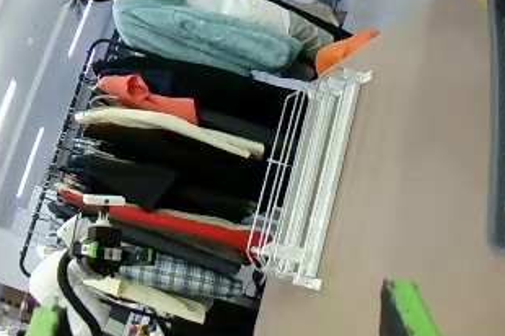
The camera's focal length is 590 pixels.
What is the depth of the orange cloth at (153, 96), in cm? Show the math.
True span ≈ 34.0 cm
Endpoints: (98, 81), (194, 107)
Span in the image = √((194 − 98)² + (107 − 81)²) = 99 px
Distance = focal length × true span ÷ span in the image = 590 × 34.0 ÷ 99 = 202.6 cm
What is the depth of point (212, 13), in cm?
220.6
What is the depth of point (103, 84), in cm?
196.7
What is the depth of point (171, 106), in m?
1.986
